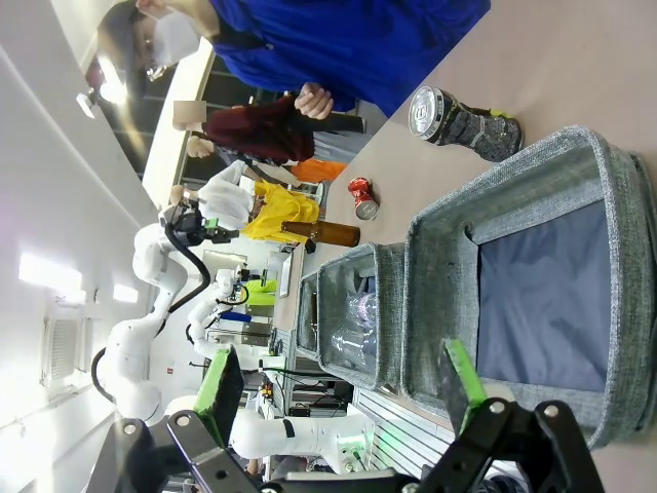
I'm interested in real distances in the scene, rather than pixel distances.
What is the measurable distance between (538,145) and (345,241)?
683mm

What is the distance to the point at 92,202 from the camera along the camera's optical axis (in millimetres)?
2827

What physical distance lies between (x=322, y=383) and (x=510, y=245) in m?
2.450

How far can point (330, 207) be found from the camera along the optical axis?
126.4 centimetres

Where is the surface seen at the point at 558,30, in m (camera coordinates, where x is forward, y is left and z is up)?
(0.307, -0.255, 0.249)

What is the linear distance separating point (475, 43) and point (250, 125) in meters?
1.745

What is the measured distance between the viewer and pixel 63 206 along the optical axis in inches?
90.52

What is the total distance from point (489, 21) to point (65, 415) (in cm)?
340.8

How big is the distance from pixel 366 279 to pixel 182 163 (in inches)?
198.59

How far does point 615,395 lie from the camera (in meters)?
0.163

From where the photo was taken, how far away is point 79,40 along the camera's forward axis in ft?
6.745

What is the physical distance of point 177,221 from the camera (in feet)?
3.047

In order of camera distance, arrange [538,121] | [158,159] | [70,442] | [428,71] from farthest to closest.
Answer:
[158,159] → [70,442] → [428,71] → [538,121]

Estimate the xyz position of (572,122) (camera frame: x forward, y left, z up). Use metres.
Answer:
(0.300, -0.240, 0.130)

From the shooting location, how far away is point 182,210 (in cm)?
94.9

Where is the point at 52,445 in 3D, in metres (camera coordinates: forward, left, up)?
(1.986, 2.086, -1.439)

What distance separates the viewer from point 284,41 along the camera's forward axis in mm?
677

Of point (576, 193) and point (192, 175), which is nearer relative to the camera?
point (576, 193)

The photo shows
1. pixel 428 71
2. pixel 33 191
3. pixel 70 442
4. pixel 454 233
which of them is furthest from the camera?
pixel 70 442

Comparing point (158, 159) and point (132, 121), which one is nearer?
point (132, 121)

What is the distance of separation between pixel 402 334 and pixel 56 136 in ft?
8.991

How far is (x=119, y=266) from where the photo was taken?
3.641m

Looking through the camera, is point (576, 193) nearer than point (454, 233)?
Yes
